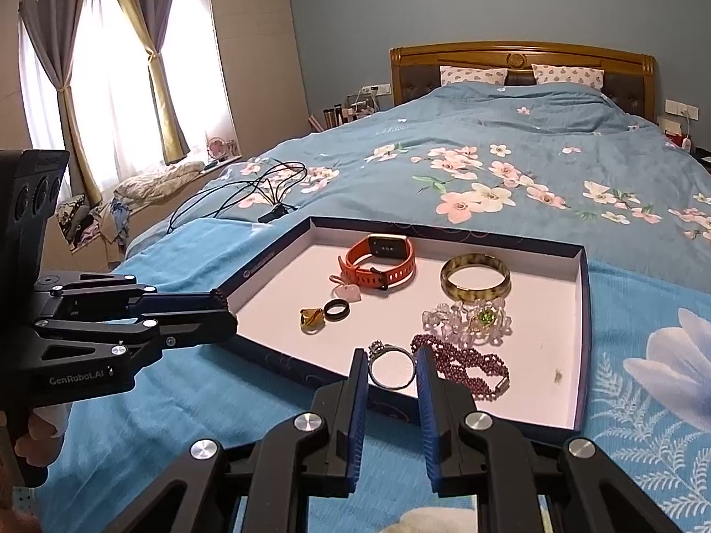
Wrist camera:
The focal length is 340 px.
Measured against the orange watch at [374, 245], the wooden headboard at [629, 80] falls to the right in the image.
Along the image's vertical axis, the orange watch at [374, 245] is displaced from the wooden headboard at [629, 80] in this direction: down.
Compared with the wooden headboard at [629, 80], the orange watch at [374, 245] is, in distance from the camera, closer.
